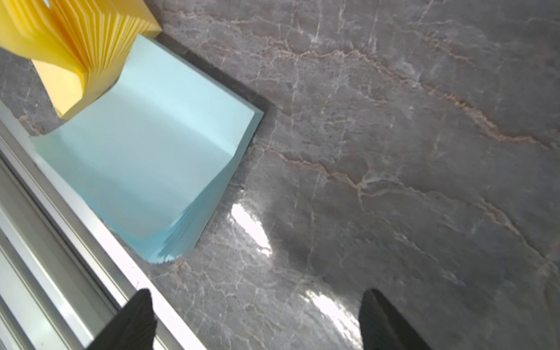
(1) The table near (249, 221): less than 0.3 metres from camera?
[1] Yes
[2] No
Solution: [1]
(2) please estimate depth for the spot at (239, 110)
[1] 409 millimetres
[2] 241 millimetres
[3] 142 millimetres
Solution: [3]
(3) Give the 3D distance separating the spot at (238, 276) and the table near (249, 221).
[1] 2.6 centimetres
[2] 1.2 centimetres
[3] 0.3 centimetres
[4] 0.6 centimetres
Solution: [1]
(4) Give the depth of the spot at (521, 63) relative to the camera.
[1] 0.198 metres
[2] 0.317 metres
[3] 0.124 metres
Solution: [3]
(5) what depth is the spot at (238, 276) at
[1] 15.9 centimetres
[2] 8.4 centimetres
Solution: [1]
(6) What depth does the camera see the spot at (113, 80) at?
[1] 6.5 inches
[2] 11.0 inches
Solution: [1]
